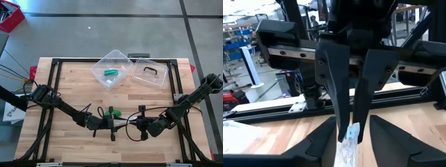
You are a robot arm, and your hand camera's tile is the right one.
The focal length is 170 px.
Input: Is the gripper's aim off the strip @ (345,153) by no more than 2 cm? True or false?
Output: false
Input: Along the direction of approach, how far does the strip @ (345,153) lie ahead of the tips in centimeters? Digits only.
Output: 0.7
